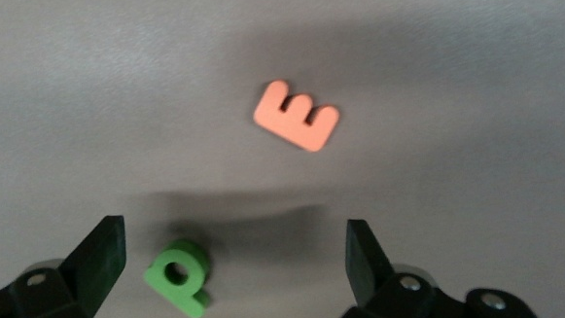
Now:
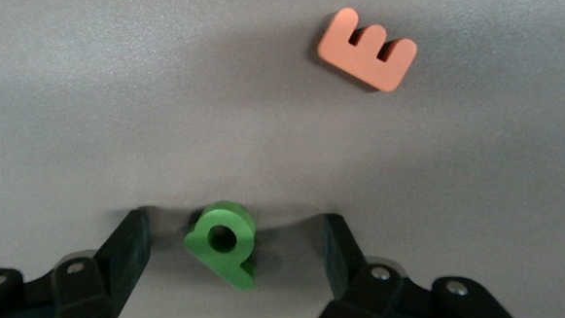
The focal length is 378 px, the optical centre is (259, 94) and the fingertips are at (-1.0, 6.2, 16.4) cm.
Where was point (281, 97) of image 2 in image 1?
[228, 146]
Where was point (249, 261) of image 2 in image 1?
[201, 292]
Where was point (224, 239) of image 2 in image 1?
[179, 273]
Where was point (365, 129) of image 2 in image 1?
[297, 179]
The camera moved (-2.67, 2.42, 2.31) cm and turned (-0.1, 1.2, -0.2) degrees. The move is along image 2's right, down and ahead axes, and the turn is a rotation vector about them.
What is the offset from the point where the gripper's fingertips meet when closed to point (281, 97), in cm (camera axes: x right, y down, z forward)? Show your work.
Match in image 1: (228, 146)
Lens distortion: small
With the camera's turn undone = (228, 146) rotated by (0.1, -1.2, 0.2) degrees = (220, 145)
Shift in x = 220 - 281 = -61 px
Pixels from centre = 220 - 259 = -39 px
Depth = (focal length × move right - pixels from centre × move ahead) / shift = (378 × (-2.67) - (-39) × 2.31) / (-61) = (-1009.26 - (-90.09)) / (-61) = -919.17 / (-61) = 15.1 cm
Right of the camera = (x - centre x) × depth / focal length = (281 - 259) × 15.1 / 378 = 0.9 cm
Down from the camera = (y - centre y) × depth / focal length = (97 - 94) × 15.1 / 378 = 0.1 cm
From the fingertips = (right, down, depth) - fingertips = (0.9, 0.1, 15.1) - (-1.0, 6.2, 16.4) = (1.9, -6.1, -1.3) cm
If I closed now, would that point be between the fingertips? no
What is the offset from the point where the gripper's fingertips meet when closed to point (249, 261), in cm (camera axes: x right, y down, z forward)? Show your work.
Match in image 1: (201, 292)
Lens distortion: small
With the camera's turn undone = (201, 292) rotated by (0.1, -1.2, 0.2) degrees = (192, 292)
Shift in x = 192 - 249 = -57 px
Pixels from centre = 192 - 259 = -67 px
Depth = (focal length × move right - pixels from centre × move ahead) / shift = (378 × (-2.67) - (-67) × 2.31) / (-57) = (-1009.26 - (-154.77)) / (-57) = -854.49 / (-57) = 15.0 cm
Right of the camera = (x - centre x) × depth / focal length = (249 - 259) × 15.0 / 378 = -0.4 cm
Down from the camera = (y - centre y) × depth / focal length = (261 - 94) × 15.0 / 378 = 6.6 cm
From the fingertips = (right, down, depth) - fingertips = (-0.4, 6.6, 15.0) - (-1.0, 6.2, 16.4) = (0.6, 0.4, -1.4) cm
If I closed now, would that point be between the fingertips? yes
